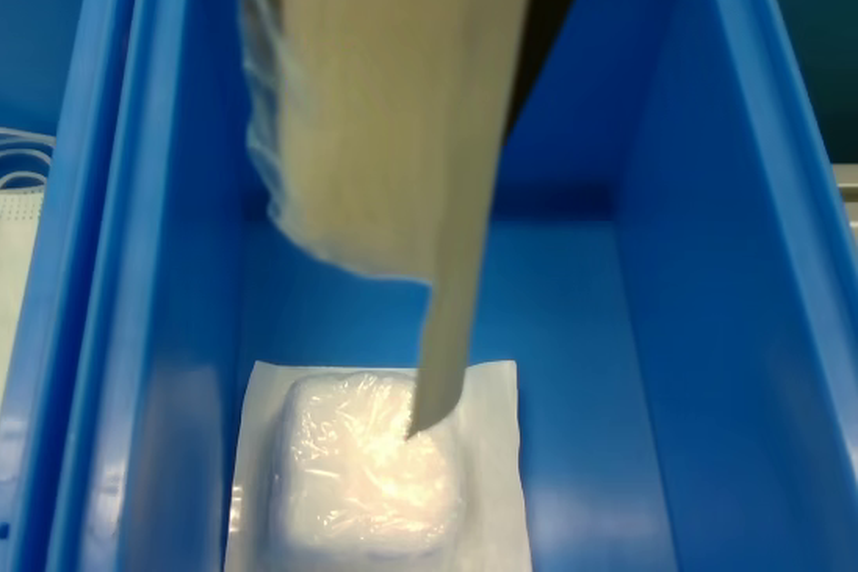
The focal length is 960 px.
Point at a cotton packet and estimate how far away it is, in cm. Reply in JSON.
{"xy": [334, 494], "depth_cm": 24.9}
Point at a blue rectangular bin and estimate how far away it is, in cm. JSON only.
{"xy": [667, 296], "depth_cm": 27.0}
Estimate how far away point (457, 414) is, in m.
0.281
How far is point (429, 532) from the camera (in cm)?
24.5
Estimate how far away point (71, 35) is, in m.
0.275
